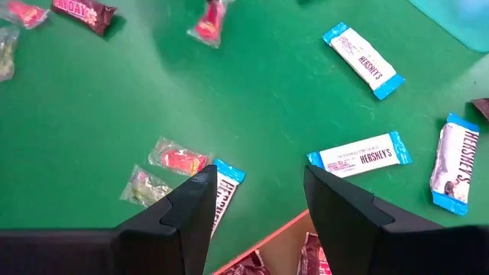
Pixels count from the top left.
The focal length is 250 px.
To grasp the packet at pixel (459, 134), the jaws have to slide right.
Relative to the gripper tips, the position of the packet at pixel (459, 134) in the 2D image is higher.
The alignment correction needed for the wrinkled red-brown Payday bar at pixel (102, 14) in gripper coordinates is 18 cm to the left and 9 cm up.
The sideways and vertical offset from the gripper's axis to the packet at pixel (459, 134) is 20 cm to the right and 3 cm down.
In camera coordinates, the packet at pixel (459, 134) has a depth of 24 cm.
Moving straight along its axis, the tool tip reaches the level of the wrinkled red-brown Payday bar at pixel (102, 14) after 24 cm.
